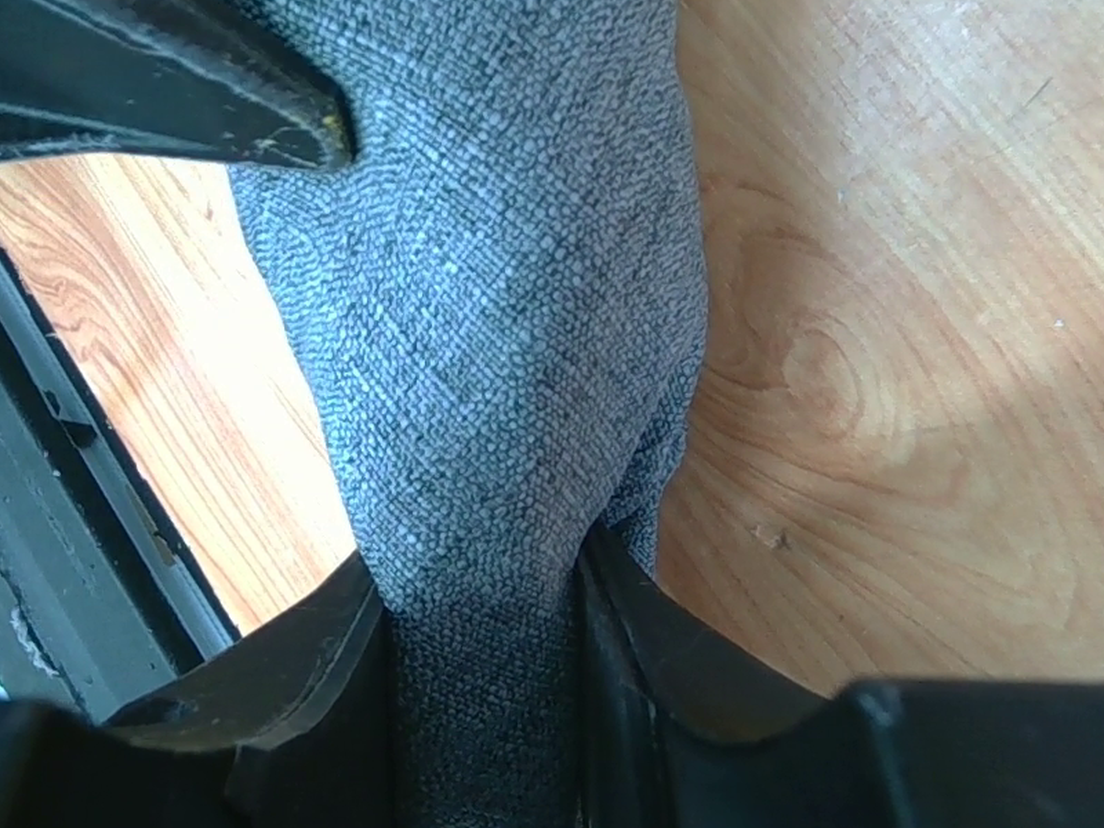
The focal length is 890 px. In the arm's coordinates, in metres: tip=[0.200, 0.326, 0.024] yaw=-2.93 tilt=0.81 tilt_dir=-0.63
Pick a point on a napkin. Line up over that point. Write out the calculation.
Napkin: pixel (515, 255)
Going straight down, the gripper lands at: (533, 514)
Error right in the picture ≈ 0.027 m, ignoring height (the point only appears left of the landing spot because of the viewpoint)
Error up in the picture ≈ 0.051 m
Picture right, in the arm's axes = (cos(yaw), sin(yaw)) = (cos(-2.93), sin(-2.93)) = (-0.978, -0.210)
Picture up, in the arm's axes = (-sin(yaw), cos(yaw)) = (0.210, -0.978)
Move = error right × picture right + error up × picture up = 0.027 × (-0.978, -0.210) + 0.051 × (0.210, -0.978) = (-0.016, -0.056) m
New position = tip + move = (0.200, 0.326) + (-0.016, -0.056) = (0.184, 0.270) m
Distance to move = √((-0.016)² + (-0.056)²) = 0.058 m
Lined up before the move (within 0.02 m)? 0.058 ≥ 0.02, so no
